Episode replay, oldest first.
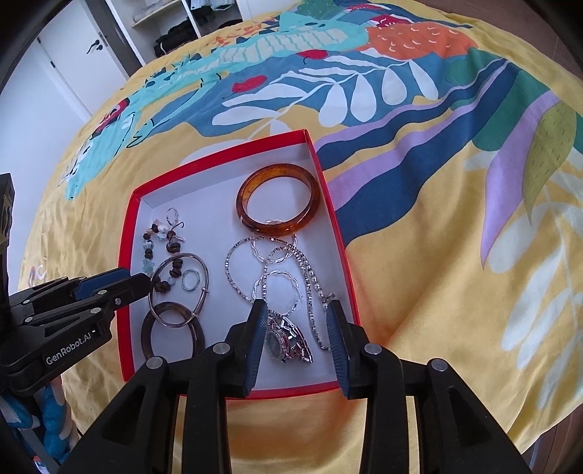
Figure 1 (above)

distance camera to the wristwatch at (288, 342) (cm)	14.9
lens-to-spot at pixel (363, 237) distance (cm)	17.6
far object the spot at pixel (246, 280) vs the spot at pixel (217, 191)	spot at pixel (217, 191)
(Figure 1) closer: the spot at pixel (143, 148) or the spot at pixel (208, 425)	spot at pixel (208, 425)
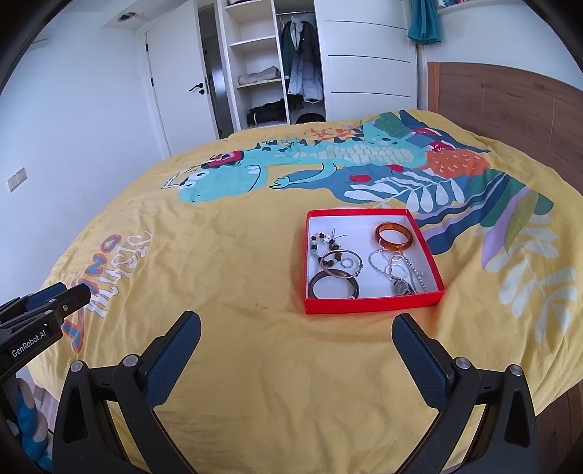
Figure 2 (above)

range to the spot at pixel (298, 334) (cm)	27.9
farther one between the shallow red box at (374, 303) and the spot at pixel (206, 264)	spot at pixel (206, 264)
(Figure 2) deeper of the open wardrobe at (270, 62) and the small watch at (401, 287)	open wardrobe
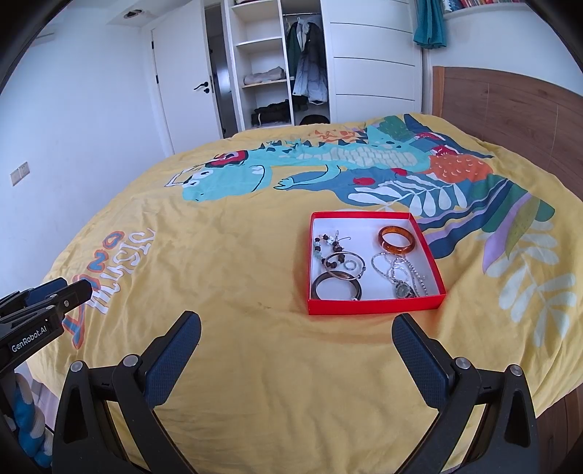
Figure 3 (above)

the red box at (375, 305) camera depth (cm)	28.2
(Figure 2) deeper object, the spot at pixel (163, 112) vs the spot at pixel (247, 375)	spot at pixel (163, 112)
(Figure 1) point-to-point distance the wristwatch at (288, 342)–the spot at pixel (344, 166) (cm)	16.2
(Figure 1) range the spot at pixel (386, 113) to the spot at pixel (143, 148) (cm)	37.7
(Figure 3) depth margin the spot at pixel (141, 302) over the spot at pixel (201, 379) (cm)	10.3
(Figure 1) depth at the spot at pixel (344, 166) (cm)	20.1
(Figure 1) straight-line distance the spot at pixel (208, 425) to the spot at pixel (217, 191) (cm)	21.7
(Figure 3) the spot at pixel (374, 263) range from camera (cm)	37.3
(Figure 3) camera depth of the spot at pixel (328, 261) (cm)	38.5
